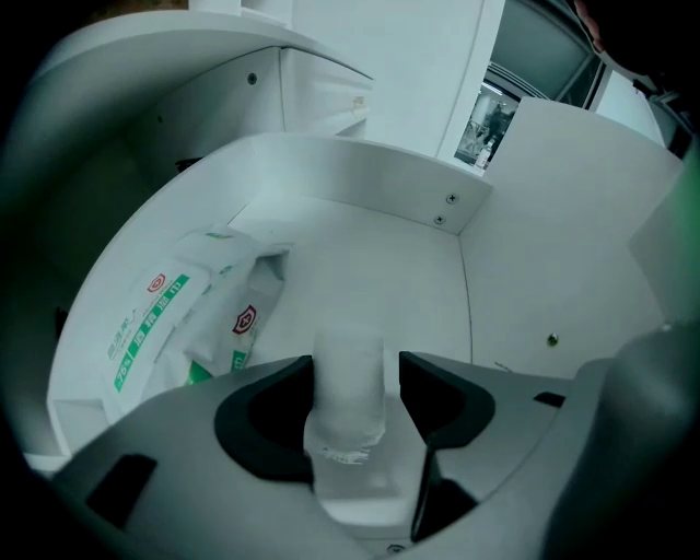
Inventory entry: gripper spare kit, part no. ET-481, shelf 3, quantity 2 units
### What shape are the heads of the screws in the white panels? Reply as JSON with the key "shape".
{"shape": "round"}

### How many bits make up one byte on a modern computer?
Eight bits

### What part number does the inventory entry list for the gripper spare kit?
The gripper spare kit is listed as part number ET-481.

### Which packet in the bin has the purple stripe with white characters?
None; the stripe is green, not purple.

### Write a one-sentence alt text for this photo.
A gripper holds a soft-looking white object above a white bin with printed packets lying on its left side.

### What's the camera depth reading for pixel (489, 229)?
Measured from the camera, pixel (489, 229) is 5.3 inches away.

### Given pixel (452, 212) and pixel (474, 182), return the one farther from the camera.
Comparing pixel (452, 212) with pixel (474, 182), the object at greater depth is pixel (452, 212).

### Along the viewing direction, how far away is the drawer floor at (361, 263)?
Seen from the camera, the drawer floor at (361, 263) lies at a depth of 6.3 inches.

